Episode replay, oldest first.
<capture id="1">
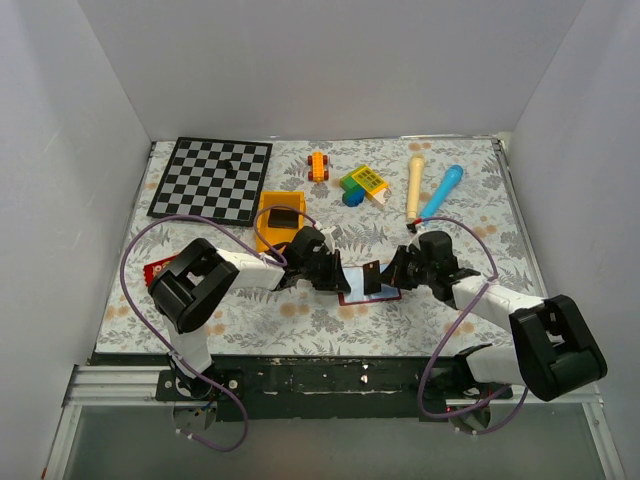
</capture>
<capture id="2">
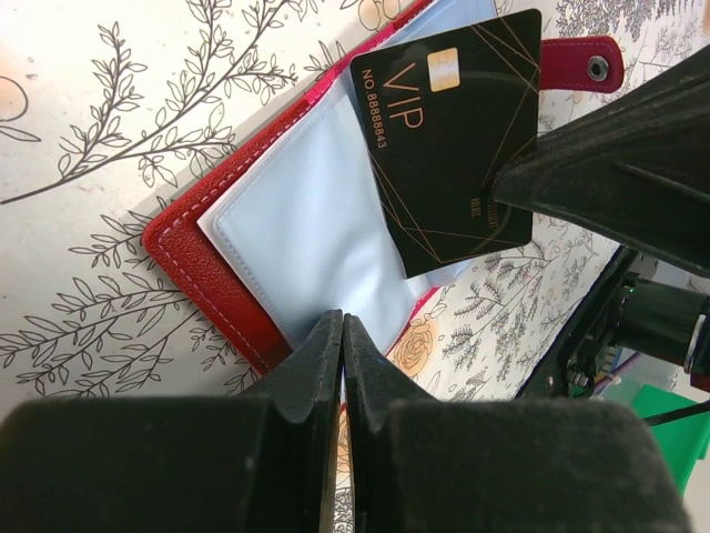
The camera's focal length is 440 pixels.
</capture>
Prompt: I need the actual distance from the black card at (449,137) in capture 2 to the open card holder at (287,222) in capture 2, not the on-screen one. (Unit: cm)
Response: around 5.9 centimetres

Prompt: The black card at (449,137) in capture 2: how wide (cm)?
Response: around 5.4 centimetres

